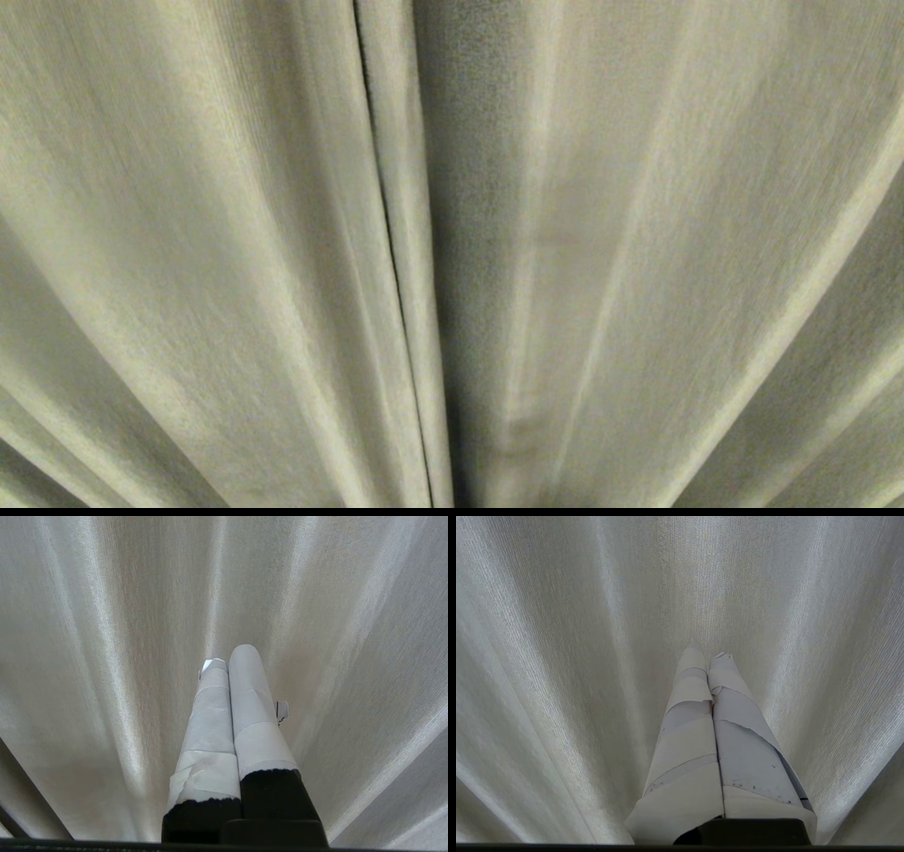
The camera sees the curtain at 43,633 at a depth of 18.1 inches.
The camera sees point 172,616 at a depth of 18.2 inches.
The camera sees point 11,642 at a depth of 18.3 inches.
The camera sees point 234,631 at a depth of 19.3 inches.
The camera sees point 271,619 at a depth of 18.8 inches.
